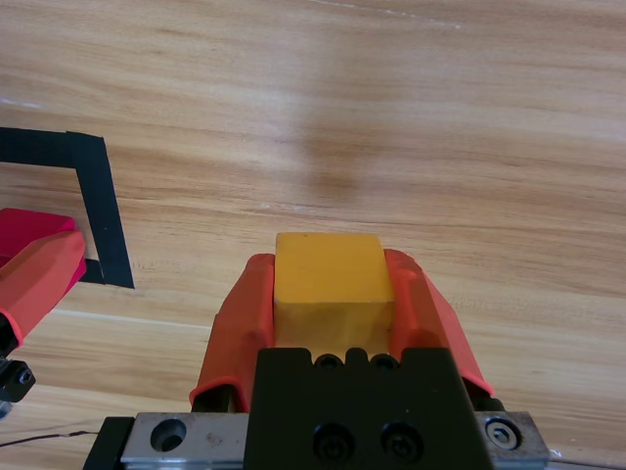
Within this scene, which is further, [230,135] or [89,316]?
[89,316]

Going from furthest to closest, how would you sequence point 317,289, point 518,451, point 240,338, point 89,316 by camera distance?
1. point 89,316
2. point 317,289
3. point 240,338
4. point 518,451

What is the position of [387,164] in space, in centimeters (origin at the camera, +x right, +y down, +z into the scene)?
(3.8, -4.0, 19.6)

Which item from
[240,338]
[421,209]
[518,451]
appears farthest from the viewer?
[421,209]

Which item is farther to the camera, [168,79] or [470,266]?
[470,266]

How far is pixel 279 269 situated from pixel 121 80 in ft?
0.426

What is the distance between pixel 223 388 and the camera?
0.290 feet

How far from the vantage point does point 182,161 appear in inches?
7.98

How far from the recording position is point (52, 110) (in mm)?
193

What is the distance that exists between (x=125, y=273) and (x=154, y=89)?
0.400 feet

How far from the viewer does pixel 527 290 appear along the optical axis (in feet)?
0.760

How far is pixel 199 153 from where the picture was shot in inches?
7.86

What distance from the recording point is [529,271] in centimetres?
22.5

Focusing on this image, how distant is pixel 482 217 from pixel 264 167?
0.121 m

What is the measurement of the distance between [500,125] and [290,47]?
105mm

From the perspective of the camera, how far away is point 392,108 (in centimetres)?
18.1

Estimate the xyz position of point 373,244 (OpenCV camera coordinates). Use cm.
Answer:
(2.2, 0.0, 14.1)

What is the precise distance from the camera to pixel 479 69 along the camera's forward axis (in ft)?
0.554

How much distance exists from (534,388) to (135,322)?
293 millimetres

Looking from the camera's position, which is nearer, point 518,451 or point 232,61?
point 518,451

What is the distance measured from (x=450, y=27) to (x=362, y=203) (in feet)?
0.295

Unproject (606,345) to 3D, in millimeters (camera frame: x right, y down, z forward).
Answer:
(195, 68, 252)

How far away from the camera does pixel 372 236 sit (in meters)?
0.144
